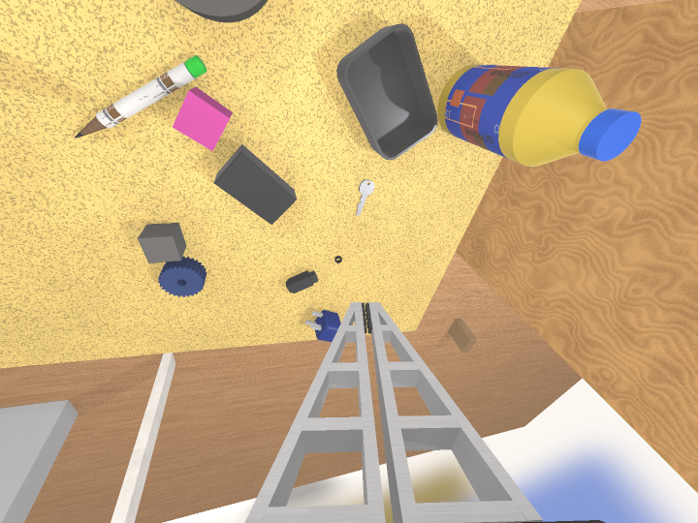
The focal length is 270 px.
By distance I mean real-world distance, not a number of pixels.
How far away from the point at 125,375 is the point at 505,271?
6.606 feet

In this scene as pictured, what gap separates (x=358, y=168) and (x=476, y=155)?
0.159m

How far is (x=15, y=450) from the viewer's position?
1337 mm

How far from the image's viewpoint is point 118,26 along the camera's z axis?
0.663 feet

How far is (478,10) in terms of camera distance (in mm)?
255

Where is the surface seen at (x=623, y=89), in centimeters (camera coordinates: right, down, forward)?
(50.2, -31.4, 49.3)

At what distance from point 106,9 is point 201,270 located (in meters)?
0.236

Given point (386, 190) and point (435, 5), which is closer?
point (435, 5)

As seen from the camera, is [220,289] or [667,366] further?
[667,366]

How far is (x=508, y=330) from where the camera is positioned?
2.495 metres

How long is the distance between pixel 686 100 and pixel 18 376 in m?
2.548

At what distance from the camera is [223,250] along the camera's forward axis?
333 mm

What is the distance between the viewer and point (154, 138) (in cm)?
24.8

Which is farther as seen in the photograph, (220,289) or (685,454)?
(685,454)

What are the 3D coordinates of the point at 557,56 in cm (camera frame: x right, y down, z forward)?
(46.5, -45.7, 60.1)

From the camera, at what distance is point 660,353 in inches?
17.56

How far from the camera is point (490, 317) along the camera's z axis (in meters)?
2.261
